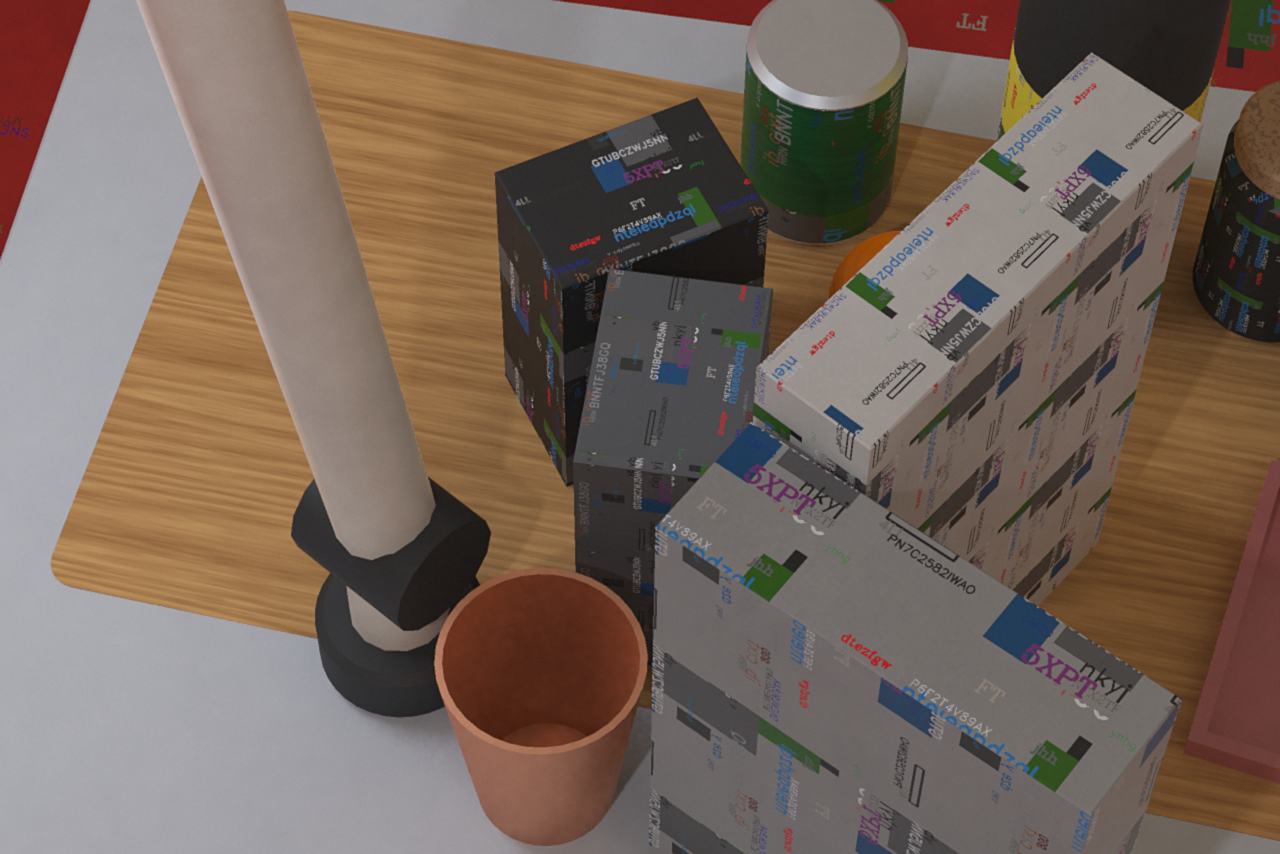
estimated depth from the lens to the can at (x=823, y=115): 5 feet
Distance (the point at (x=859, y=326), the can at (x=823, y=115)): 1 foot
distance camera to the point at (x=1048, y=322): 4 feet
